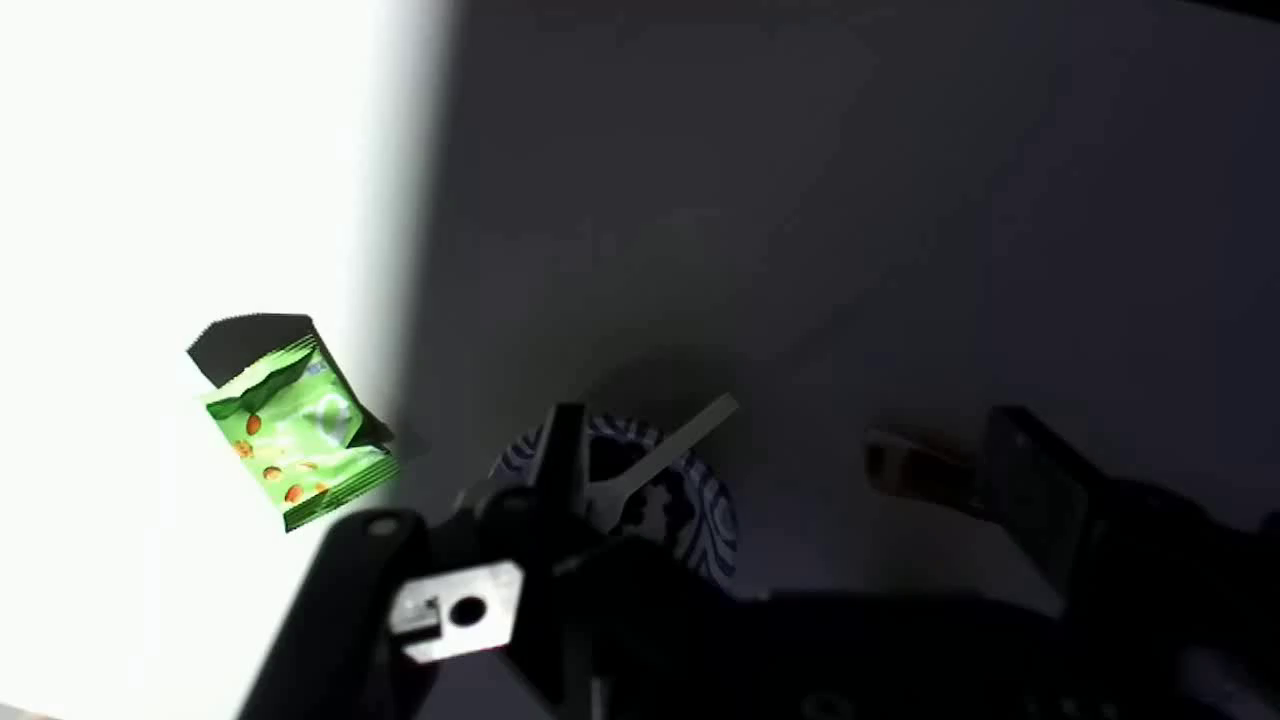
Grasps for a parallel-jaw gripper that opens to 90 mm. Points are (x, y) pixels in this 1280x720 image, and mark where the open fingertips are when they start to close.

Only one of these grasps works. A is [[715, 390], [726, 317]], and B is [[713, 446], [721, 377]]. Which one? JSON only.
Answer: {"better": "B", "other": "misses"}

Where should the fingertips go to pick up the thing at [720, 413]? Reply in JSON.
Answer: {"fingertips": [[706, 384], [706, 436]]}

